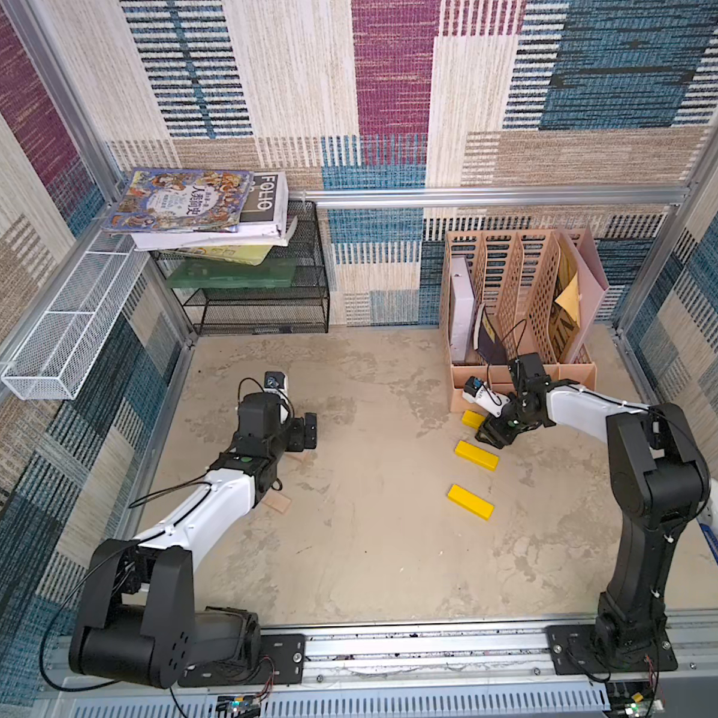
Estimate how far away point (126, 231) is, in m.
0.778
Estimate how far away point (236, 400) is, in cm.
68.3
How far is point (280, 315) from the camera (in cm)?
121.5
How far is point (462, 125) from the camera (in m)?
0.858
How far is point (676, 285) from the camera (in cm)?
104.3
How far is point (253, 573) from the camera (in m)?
0.843
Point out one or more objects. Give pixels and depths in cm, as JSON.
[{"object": "green folder on shelf", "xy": [269, 274], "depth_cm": 102.0}, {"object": "yellow paper in organizer", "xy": [569, 298], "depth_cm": 92.3}, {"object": "colourful picture book", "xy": [150, 201], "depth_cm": 83.0}, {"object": "white binder in organizer", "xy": [462, 293], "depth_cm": 100.7}, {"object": "dark notebook in organizer", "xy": [492, 346], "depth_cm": 109.9}, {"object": "black and white Folio book", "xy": [265, 220], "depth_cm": 81.0}]
